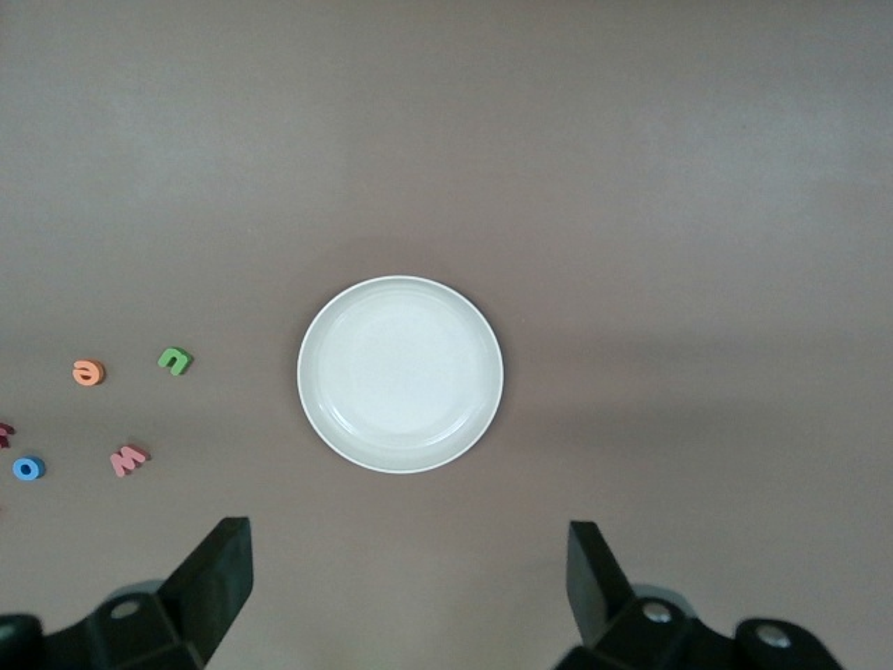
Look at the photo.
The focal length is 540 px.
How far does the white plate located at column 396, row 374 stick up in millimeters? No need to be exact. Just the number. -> 19
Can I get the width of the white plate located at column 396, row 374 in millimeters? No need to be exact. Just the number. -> 198
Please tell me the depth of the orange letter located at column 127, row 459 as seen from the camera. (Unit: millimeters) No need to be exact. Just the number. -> 547
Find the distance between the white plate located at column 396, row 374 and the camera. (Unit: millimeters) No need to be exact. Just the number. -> 541
